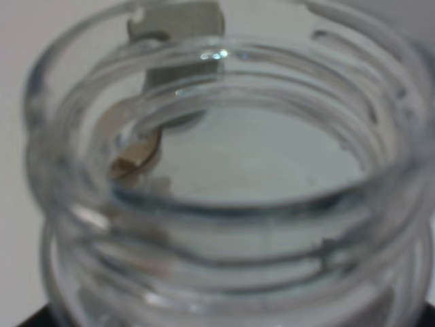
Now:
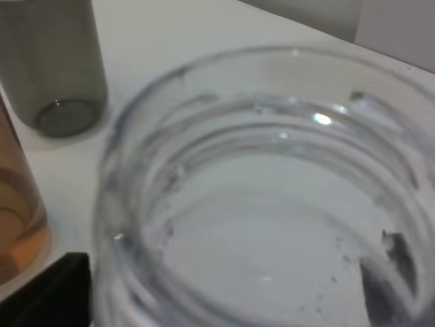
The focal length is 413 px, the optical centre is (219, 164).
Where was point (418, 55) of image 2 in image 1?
out of view
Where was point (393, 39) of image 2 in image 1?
out of view
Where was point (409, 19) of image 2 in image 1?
out of view
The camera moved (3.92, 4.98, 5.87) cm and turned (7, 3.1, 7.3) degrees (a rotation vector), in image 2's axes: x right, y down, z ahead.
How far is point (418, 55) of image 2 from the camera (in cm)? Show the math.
In image 1: out of view, so can't triangulate
Depth by eye ~ 37.0 cm
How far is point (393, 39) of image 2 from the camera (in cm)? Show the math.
In image 1: out of view, so can't triangulate
Depth by eye ~ 37.9 cm
